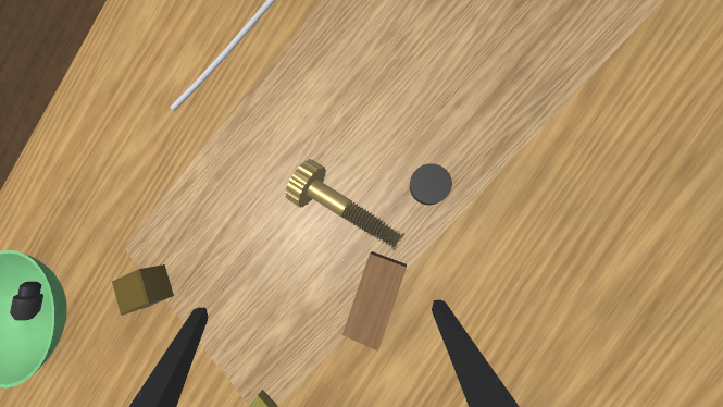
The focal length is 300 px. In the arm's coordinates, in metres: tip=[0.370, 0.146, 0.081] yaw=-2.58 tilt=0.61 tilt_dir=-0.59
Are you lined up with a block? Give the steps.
Block: pixel (374, 300)
Going straight down, the gripper lands at: (361, 267)
Offset right in the image ≈ 0.012 m
Offset up in the image ≈ -0.022 m
Image right, in the arm's axes = (cos(yaw), sin(yaw)) = (cos(-2.58), sin(-2.58)) = (-0.846, -0.533)
Image up, in the arm's axes = (-sin(yaw), cos(yaw)) = (0.533, -0.846)
Move = offset right × image right + offset up × image up = 0.012 × (-0.846, -0.533) + (-0.022) × (0.533, -0.846) = (-0.022, 0.012) m
Goal = tip + move = (0.370, 0.146) + (-0.022, 0.012) = (0.348, 0.158) m
Distance to move = √((-0.022)² + 0.012²) = 0.025 m
Lined up (within 0.02 m)? 0.025 ≥ 0.02, so no
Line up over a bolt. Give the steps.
Bolt: pixel (335, 201)
Going straight down, the gripper lands at: (361, 267)
Offset right in the image ≈ -0.014 m
Offset up in the image ≈ 0.054 m
Image right, in the arm's axes = (cos(yaw), sin(yaw)) = (cos(-2.58), sin(-2.58)) = (-0.846, -0.533)
Image up, in the arm's axes = (-sin(yaw), cos(yaw)) = (0.533, -0.846)
Move = offset right × image right + offset up × image up = -0.014 × (-0.846, -0.533) + 0.054 × (0.533, -0.846) = (0.041, -0.038) m
Goal = tip + move = (0.370, 0.146) + (0.041, -0.038) = (0.411, 0.108) m
Distance to move = √(0.041² + (-0.038)²) = 0.056 m
Lined up already (within 0.02 m)? 0.056 ≥ 0.02, so no
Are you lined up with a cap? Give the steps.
Cap: pixel (431, 184)
Going straight down, the gripper lands at: (361, 267)
Offset right in the image ≈ 0.056 m
Offset up in the image ≈ 0.065 m
Image right, in the arm's axes = (cos(yaw), sin(yaw)) = (cos(-2.58), sin(-2.58)) = (-0.846, -0.533)
Image up, in the arm's axes = (-sin(yaw), cos(yaw)) = (0.533, -0.846)
Move = offset right × image right + offset up × image up = 0.056 × (-0.846, -0.533) + 0.065 × (0.533, -0.846) = (-0.013, -0.085) m
Goal = tip + move = (0.370, 0.146) + (-0.013, -0.085) = (0.357, 0.061) m
Distance to move = √((-0.013)² + (-0.085)²) = 0.086 m
Lined up (within 0.02 m)? 0.086 ≥ 0.02, so no
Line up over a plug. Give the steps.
Plug: pixel (26, 301)
Going straight down, the gripper lands at: (361, 267)
Offset right in the image ≈ -0.338 m
Offset up in the image ≈ -0.037 m
Image right, in the arm's axes = (cos(yaw), sin(yaw)) = (cos(-2.58), sin(-2.58)) = (-0.846, -0.533)
Image up, in the arm's axes = (-sin(yaw), cos(yaw)) = (0.533, -0.846)
Move = offset right × image right + offset up × image up = -0.338 × (-0.846, -0.533) + (-0.037) × (0.533, -0.846) = (0.266, 0.211) m
Goal = tip + move = (0.370, 0.146) + (0.266, 0.211) = (0.636, 0.357) m
Distance to move = √(0.266² + 0.211²) = 0.340 m
Lined up already (within 0.02 m)? 0.340 ≥ 0.02, so no
